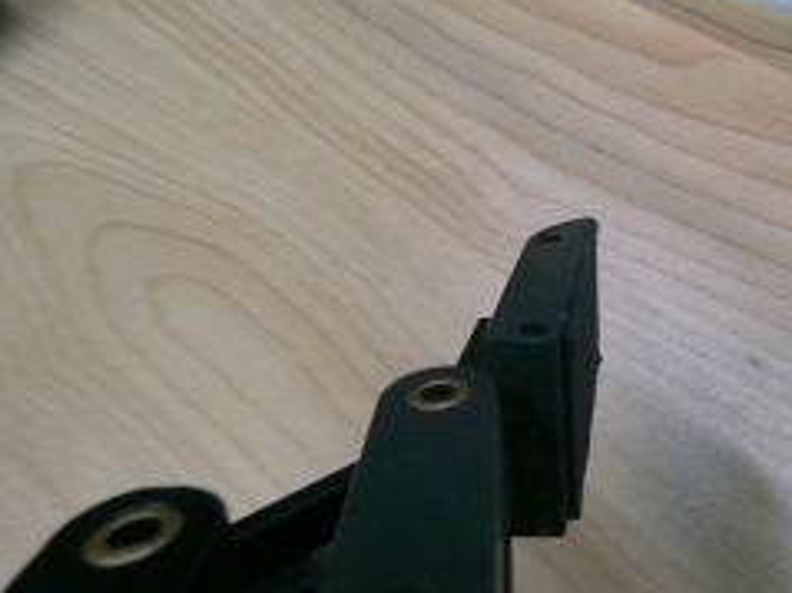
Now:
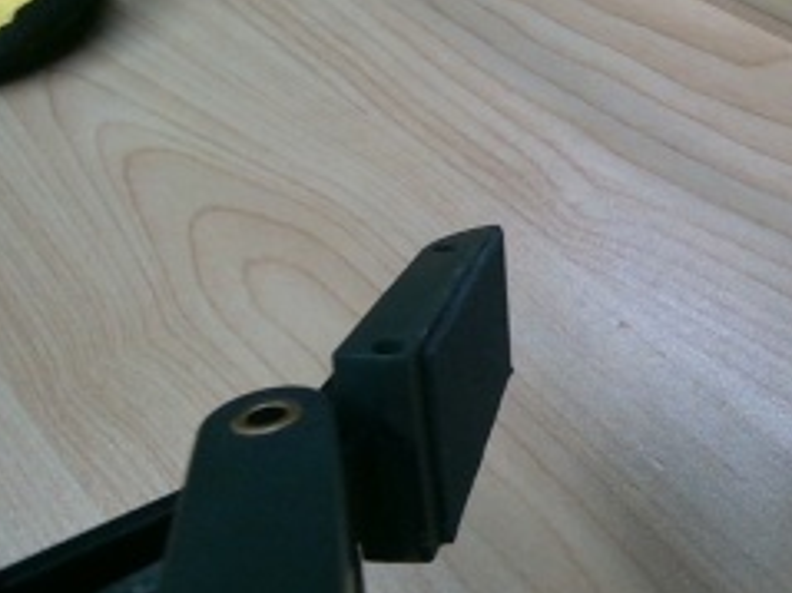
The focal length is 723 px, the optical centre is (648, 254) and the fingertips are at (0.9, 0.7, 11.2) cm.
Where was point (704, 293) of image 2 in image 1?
[629, 296]
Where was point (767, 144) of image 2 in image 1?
[692, 144]
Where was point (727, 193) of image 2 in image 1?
[652, 195]
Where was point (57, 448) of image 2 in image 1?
out of view
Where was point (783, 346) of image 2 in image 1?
[709, 348]
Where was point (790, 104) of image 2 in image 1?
[716, 103]
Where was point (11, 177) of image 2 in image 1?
out of view
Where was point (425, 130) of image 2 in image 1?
[343, 138]
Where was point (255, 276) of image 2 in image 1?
[161, 295]
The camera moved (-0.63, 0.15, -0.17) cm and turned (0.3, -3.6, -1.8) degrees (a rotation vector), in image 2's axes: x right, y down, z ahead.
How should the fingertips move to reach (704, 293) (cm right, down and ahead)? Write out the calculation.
Match in image 1: (629, 296)
Lens distortion: small
Without the rotation = (629, 296) rotated by (-0.3, 3.6, 1.8) degrees = (673, 300)
Shift in x = 673 - 704 = -31 px
Pixels from centre = 673 - 648 = 25 px
Depth = (focal length * move right - pixels from centre * move ahead) / shift = (723 * (-0.63) - 25 * (-0.17)) / (-31) = (-455.49 - (-4.25)) / (-31) = -451.24 / (-31) = 14.6 cm
Right of the camera = (x - centre x) * depth / focal length = (704 - 648) * 14.6 / 723 = 1.1 cm
Down from the camera = (y - centre y) * depth / focal length = (293 - 254) * 14.6 / 723 = 0.8 cm
From the fingertips = (right, down, depth) - fingertips = (1.1, 0.8, 14.6) - (0.9, 0.7, 11.2) = (0.2, 0.1, 3.4) cm
Would closing now pinch that exact spot? no
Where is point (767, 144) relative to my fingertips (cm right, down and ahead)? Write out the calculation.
Match in image 1: (692, 144)
Lens distortion: small
Without the rotation = (692, 144) rotated by (-0.3, 3.6, 1.8) degrees = (741, 149)
Shift in x = 741 - 767 = -26 px
Pixels from centre = 741 - 648 = 93 px
Depth = (focal length * move right - pixels from centre * move ahead) / shift = (723 * (-0.63) - 93 * (-0.17)) / (-26) = (-455.49 - (-15.81)) / (-26) = -439.68 / (-26) = 16.9 cm
Right of the camera = (x - centre x) * depth / focal length = (767 - 648) * 16.9 / 723 = 2.8 cm
Down from the camera = (y - centre y) * depth / focal length = (144 - 254) * 16.9 / 723 = -2.6 cm
From the fingertips = (right, down, depth) - fingertips = (2.8, -2.6, 16.9) - (0.9, 0.7, 11.2) = (1.9, -3.3, 5.7) cm
Would closing now pinch that exact spot? no
